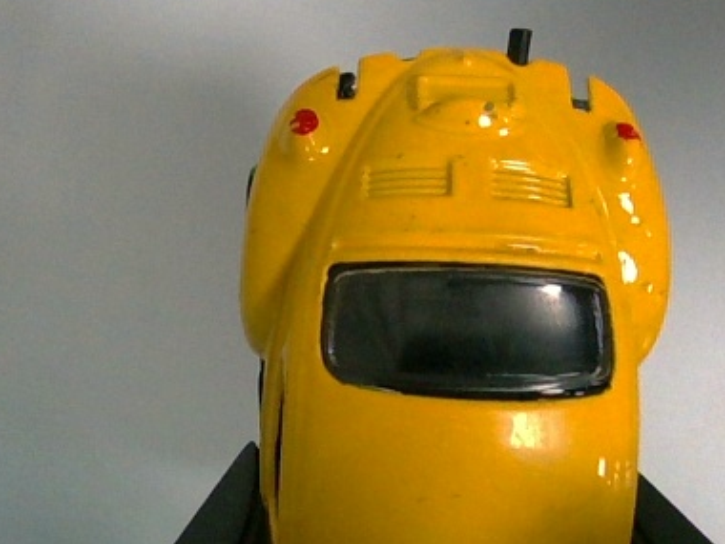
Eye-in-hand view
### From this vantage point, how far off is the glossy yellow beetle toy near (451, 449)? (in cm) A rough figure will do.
7 centimetres

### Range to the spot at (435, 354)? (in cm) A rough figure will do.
7 centimetres

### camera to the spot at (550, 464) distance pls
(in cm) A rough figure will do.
7 centimetres

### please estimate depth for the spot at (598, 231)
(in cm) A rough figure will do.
7 centimetres

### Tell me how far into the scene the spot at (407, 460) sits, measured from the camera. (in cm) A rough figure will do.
7 centimetres

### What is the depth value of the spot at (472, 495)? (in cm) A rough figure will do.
7 centimetres

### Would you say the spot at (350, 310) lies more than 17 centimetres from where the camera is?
No

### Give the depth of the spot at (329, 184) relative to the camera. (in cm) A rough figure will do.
7 centimetres

